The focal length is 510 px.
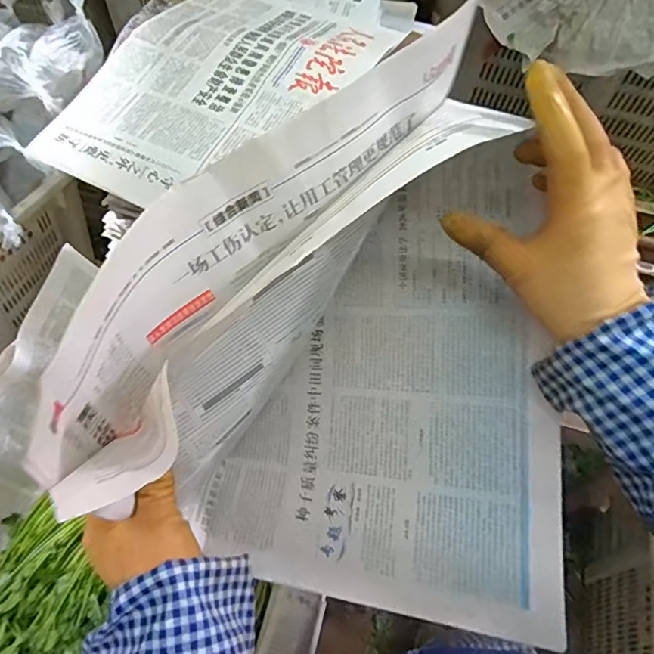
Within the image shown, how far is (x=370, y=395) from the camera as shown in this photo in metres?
0.44

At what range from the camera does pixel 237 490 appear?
45.5cm

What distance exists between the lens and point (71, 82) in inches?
32.04

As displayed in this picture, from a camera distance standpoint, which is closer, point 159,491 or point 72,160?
point 159,491

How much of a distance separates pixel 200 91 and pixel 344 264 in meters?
0.30

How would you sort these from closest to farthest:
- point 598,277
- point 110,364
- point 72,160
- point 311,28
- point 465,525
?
1. point 110,364
2. point 598,277
3. point 465,525
4. point 72,160
5. point 311,28

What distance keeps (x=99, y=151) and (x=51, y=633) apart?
1.566 ft

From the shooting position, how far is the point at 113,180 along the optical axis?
48.4 centimetres

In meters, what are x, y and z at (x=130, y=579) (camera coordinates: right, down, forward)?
(-0.122, 0.155, 0.311)

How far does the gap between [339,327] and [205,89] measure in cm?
30.7

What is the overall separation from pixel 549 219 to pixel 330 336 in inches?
7.81

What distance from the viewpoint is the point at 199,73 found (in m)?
0.54

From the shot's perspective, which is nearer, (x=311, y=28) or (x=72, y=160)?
(x=72, y=160)

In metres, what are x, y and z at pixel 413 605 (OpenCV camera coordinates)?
(0.062, 0.202, 0.387)

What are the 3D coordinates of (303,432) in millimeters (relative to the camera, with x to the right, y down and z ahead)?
(-22, 92, 455)

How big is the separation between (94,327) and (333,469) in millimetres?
248

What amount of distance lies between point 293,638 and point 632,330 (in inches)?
15.16

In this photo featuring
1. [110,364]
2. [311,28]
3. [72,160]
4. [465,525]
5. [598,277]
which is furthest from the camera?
[311,28]

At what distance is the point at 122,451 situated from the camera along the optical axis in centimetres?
27.6

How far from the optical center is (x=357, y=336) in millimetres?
444

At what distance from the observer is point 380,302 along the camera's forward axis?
0.44 metres

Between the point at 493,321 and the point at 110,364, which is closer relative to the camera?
the point at 110,364

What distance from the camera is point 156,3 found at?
0.61 meters
